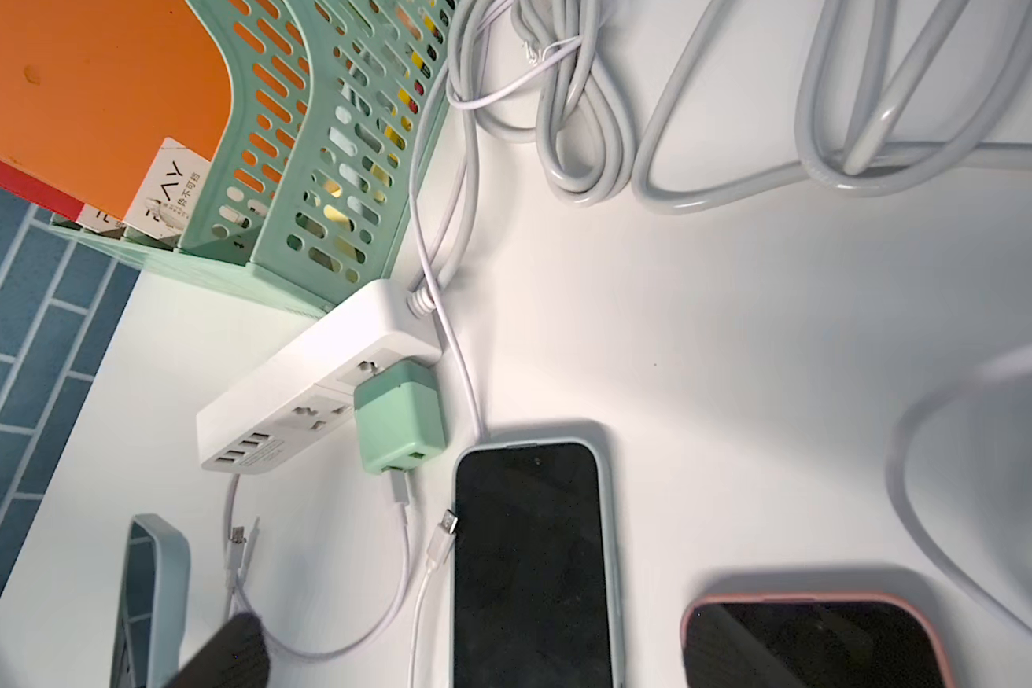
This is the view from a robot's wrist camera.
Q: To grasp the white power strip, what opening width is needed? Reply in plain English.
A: Best guess: 2.1 inches.
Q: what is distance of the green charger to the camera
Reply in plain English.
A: Roughly 10.2 inches from the viewpoint.
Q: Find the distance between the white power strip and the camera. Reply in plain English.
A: Approximately 11.2 inches.
